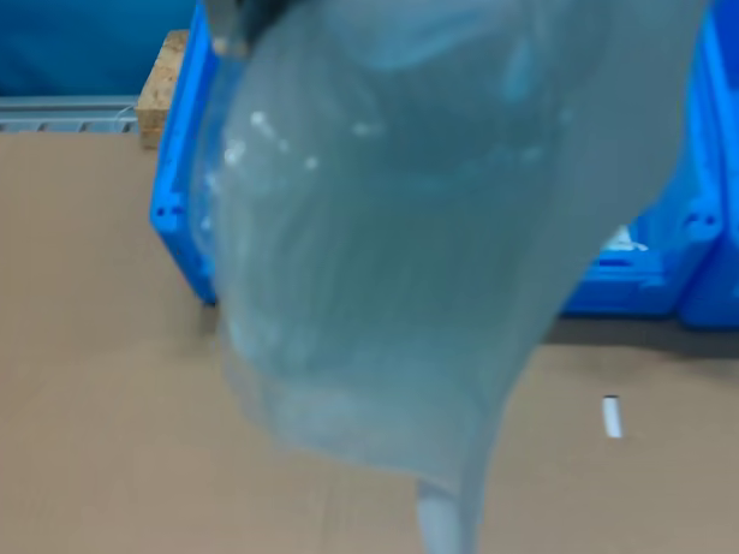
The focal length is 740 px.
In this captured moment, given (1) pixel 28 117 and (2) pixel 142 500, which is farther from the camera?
(1) pixel 28 117

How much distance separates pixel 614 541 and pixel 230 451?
0.220 m

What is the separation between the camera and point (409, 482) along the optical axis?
1.386 feet

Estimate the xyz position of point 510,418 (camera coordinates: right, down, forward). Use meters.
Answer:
(0.084, 0.085, 0.444)

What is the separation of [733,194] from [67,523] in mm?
401

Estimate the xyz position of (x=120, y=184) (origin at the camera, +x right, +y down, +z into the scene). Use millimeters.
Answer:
(-200, -75, 600)

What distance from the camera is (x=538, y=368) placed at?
46.3 centimetres

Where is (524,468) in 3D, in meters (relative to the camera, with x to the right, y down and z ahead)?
(0.088, 0.109, 0.424)

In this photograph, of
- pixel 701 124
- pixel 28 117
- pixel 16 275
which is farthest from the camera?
pixel 28 117

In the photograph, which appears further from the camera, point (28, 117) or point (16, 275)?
point (28, 117)

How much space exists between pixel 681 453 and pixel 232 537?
0.255m

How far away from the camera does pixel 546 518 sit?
1.331 ft

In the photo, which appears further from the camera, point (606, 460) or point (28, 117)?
point (28, 117)

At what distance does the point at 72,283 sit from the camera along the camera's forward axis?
537 mm

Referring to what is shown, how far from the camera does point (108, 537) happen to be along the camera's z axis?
0.414 meters

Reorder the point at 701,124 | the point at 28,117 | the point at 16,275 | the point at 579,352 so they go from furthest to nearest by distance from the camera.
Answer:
the point at 28,117 > the point at 16,275 > the point at 579,352 > the point at 701,124

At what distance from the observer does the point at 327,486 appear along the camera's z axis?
16.71 inches

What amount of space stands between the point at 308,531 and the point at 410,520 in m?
0.056

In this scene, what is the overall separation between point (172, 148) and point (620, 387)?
12.37 inches

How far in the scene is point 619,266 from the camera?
435 millimetres

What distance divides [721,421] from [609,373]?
66mm

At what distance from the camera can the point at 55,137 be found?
645 mm

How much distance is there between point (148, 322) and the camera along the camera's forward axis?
509mm
